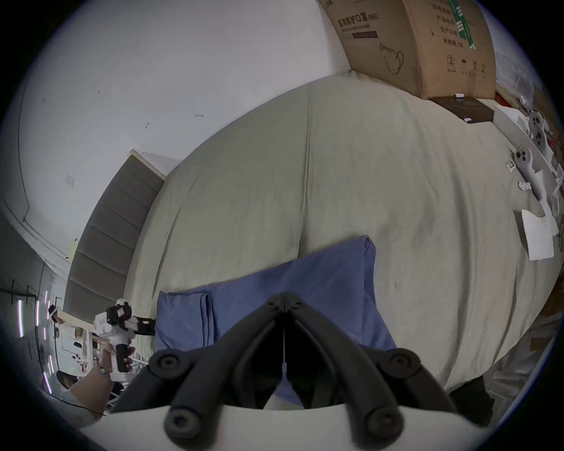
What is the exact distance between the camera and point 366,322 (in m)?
0.154

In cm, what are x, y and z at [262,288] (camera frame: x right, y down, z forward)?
(-3.0, 9.6, 24.2)

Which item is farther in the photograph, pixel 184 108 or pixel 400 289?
pixel 184 108

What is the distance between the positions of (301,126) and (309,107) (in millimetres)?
145

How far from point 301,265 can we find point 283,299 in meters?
0.136

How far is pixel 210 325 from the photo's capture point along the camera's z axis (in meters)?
0.244

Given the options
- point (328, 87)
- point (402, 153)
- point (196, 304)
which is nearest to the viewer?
point (402, 153)

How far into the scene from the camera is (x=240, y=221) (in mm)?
345

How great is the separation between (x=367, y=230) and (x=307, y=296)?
0.122 metres

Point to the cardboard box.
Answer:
(412, 45)

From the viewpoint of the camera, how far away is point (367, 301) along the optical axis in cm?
16.6

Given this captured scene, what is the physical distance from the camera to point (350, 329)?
15.5cm

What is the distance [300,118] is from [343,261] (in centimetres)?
47.2

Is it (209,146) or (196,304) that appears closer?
(196,304)

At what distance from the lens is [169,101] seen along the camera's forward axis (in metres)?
0.666

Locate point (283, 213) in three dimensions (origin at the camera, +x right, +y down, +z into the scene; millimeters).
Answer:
(3, -23, 300)

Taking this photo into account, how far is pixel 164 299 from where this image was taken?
333mm

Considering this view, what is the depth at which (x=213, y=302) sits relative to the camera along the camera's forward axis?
27.2cm
